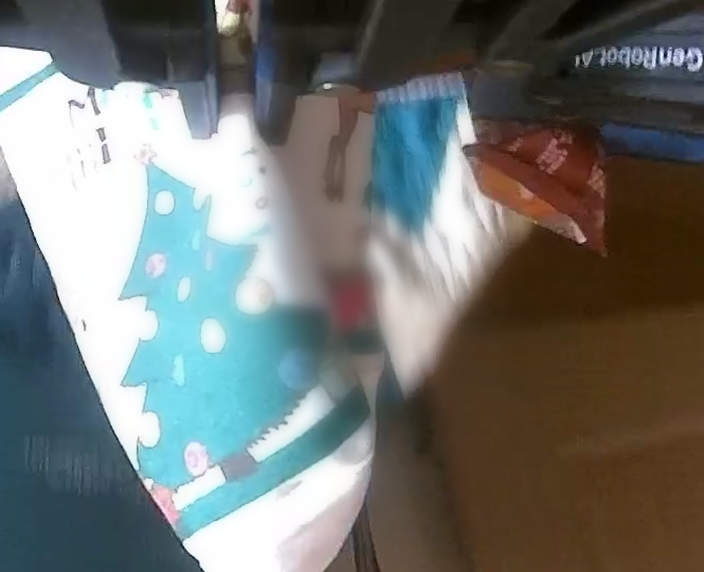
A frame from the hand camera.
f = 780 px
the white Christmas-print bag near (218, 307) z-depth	132 mm.
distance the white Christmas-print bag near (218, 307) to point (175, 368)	14 mm.
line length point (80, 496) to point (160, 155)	233 mm.
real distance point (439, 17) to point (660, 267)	1052 mm.
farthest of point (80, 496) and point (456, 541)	Point (456, 541).
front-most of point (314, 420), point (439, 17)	Point (439, 17).
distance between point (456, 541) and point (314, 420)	843 mm.
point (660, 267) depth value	1041 mm.
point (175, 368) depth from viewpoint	134 mm.
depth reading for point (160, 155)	133 mm.
